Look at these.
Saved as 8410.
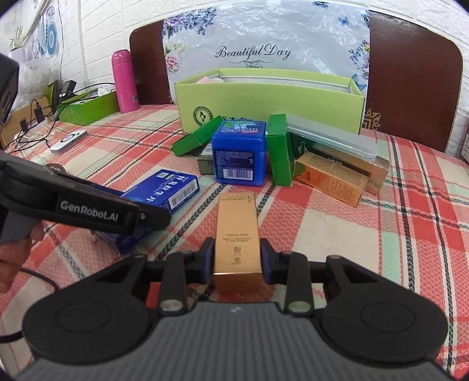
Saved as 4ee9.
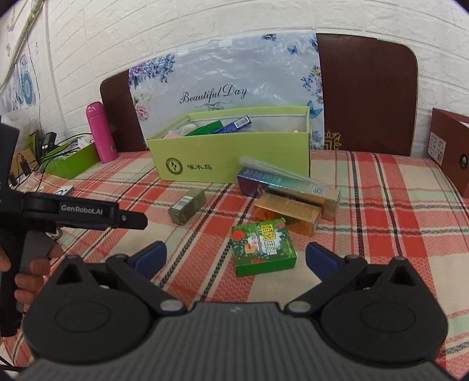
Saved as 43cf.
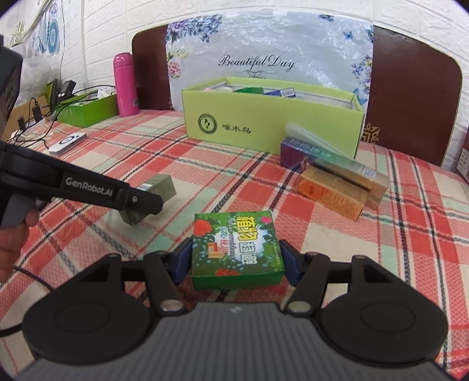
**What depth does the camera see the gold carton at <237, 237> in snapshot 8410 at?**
The depth is 13.3 cm.

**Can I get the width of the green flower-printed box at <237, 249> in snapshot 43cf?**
About 5.2 cm.

